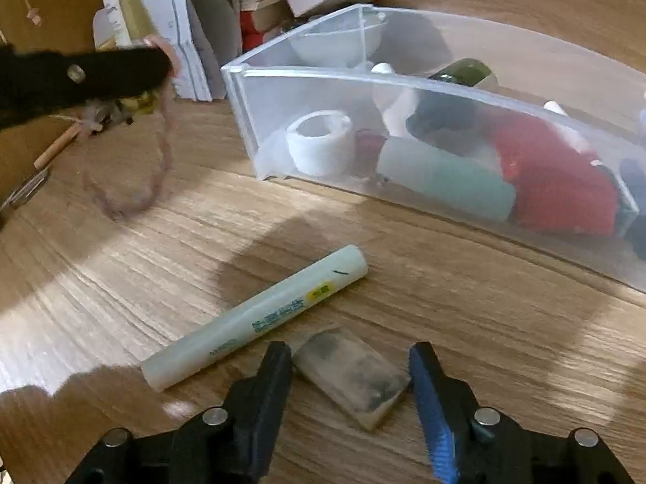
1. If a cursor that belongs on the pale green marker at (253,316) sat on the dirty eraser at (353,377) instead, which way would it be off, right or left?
right
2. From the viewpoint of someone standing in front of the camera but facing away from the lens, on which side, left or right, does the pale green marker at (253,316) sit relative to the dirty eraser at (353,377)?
left
